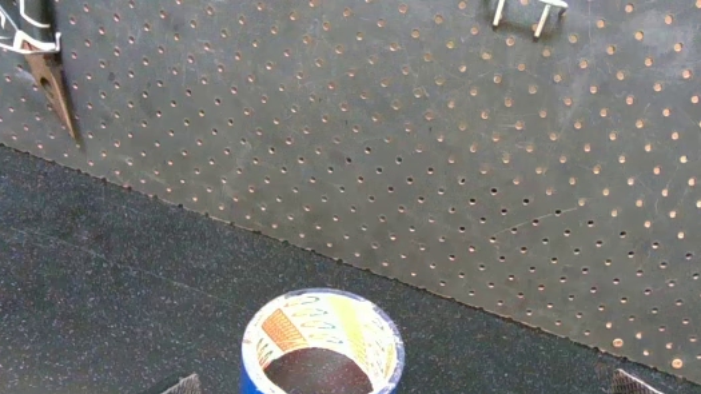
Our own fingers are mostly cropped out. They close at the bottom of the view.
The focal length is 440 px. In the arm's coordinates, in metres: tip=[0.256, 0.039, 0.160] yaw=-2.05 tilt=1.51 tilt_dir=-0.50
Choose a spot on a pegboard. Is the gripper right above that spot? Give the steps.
Pegboard: at (516, 201)
Where the gripper would land: below the picture
Gap right in the picture ≈ 0.095 m
Gap up in the picture ≈ 0.235 m
Picture right, in the arm's axes = (cos(yaw), sin(yaw)) = (cos(-2.05), sin(-2.05)) = (-0.461, -0.887)
Picture up, in the arm's axes = (-sin(yaw), cos(yaw)) = (0.887, -0.461)
Move = gap right · picture right + gap up · picture up = 0.095 · (-0.461, -0.887) + 0.235 · (0.887, -0.461) = (0.165, -0.193) m
Goal = tip + move = (0.256, 0.039) + (0.165, -0.193) = (0.421, -0.154) m
Distance to move = √(0.165² + (-0.193)²) = 0.254 m
Lined up (within 0.02 m)? 0.254 ≥ 0.02, so no
